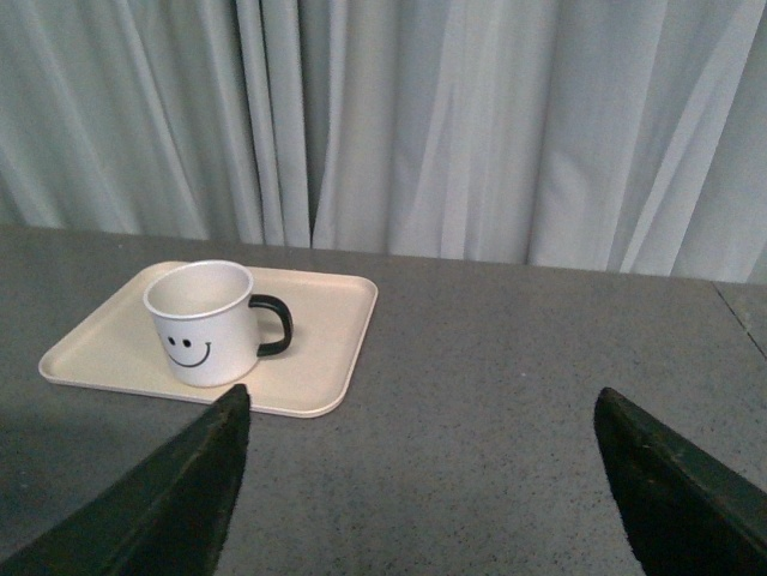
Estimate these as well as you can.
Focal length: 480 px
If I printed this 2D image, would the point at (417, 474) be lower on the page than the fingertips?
Yes.
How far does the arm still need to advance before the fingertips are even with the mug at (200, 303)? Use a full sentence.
Depth-wise, along the approach, the mug at (200, 303) lies in front of the fingers by 333 millimetres.
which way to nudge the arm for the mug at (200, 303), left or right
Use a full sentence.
The lateral correction needed for the mug at (200, 303) is to the left.
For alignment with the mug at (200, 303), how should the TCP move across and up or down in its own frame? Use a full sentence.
The sideways and vertical offset from the gripper's axis to the mug at (200, 303) is 193 millimetres to the left and 178 millimetres down.
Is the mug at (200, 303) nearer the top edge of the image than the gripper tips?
Yes.
